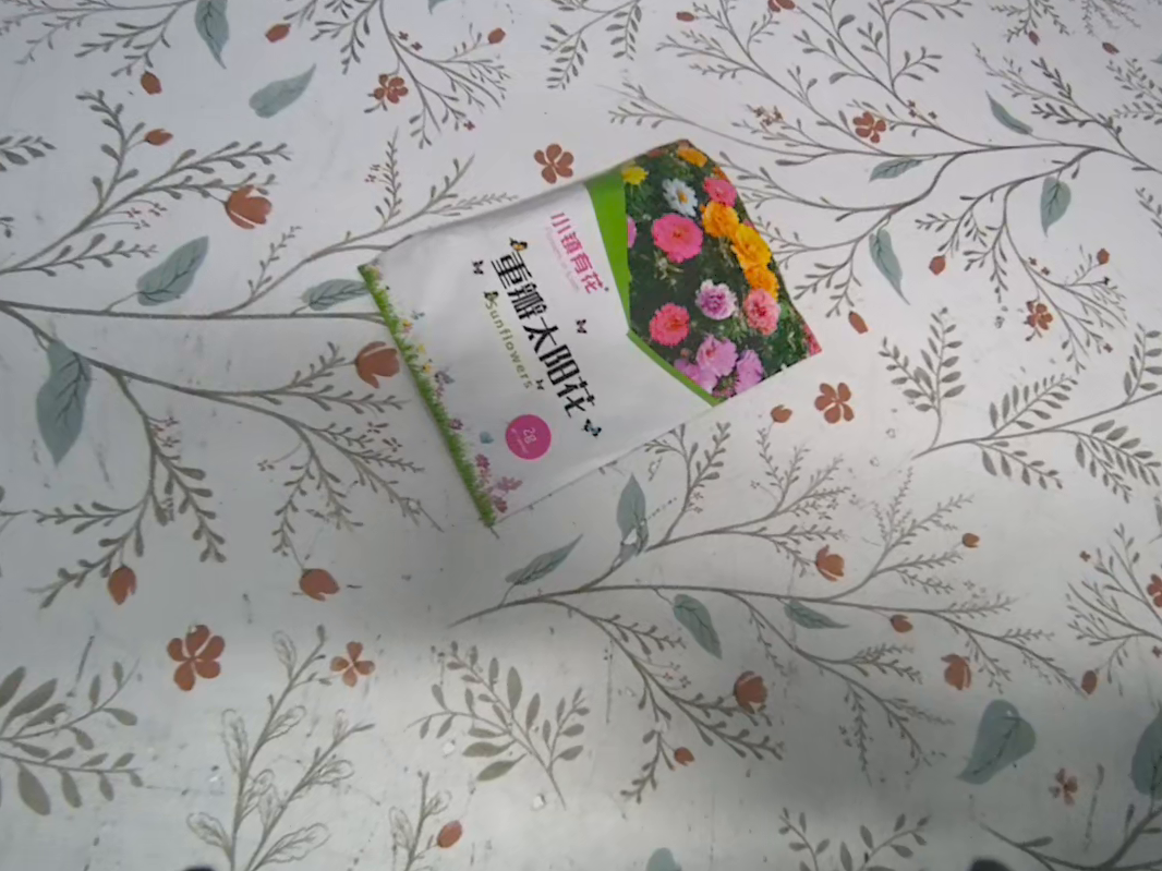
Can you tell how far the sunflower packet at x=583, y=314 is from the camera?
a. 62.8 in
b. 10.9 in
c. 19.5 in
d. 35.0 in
b
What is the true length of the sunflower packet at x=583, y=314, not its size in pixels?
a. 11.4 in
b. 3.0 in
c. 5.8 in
c
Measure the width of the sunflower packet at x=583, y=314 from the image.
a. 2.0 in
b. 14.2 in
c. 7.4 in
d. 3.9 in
d
